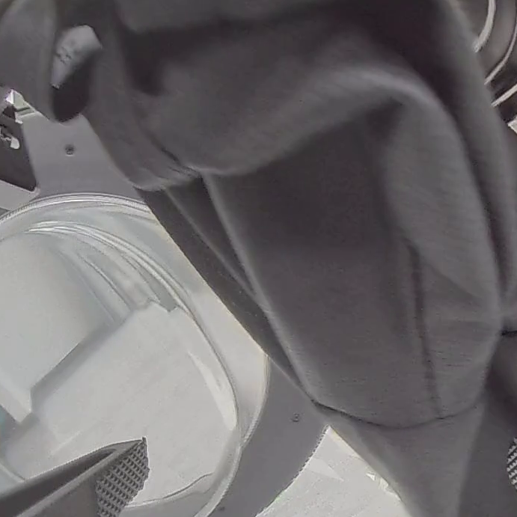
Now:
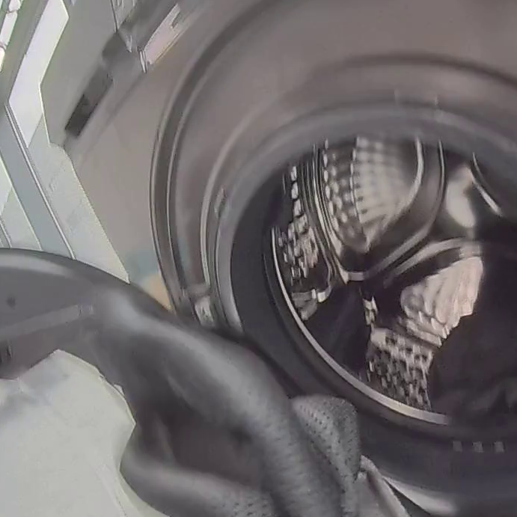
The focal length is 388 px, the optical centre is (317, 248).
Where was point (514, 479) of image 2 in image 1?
out of view
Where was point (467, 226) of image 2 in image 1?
out of view
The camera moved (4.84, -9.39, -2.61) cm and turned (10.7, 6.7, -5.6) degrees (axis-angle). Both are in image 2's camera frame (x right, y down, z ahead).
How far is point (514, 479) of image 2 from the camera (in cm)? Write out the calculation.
Same point in image 1: out of view, so can't triangulate
Estimated depth ~ 24.7 cm
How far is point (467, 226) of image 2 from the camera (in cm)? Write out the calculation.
Same point in image 1: out of view, so can't triangulate
Estimated depth ~ 48.1 cm
